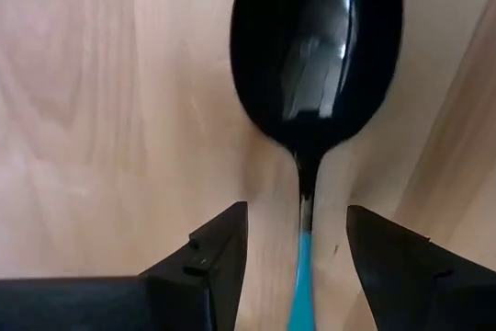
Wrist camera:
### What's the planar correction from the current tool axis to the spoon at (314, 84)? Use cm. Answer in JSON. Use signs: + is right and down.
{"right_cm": 0.3, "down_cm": -4.8}

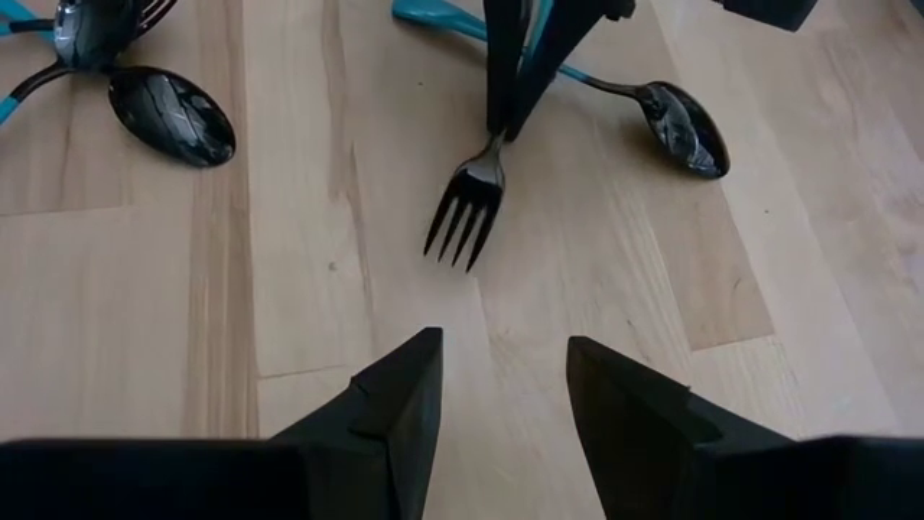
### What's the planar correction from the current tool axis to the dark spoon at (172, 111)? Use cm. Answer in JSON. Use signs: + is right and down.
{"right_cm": -13.4, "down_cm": -4.6}

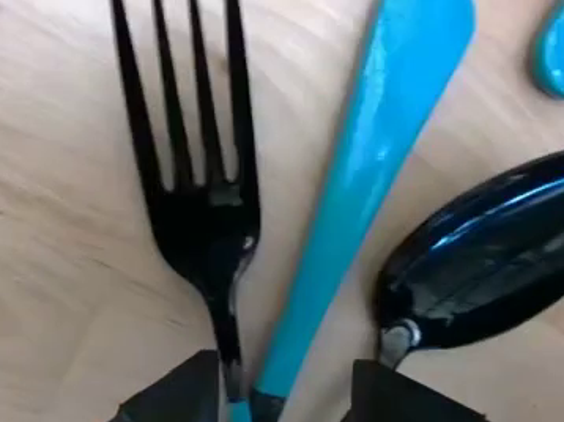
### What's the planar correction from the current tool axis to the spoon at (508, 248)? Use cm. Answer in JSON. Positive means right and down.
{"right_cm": 4.8, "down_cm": -2.3}

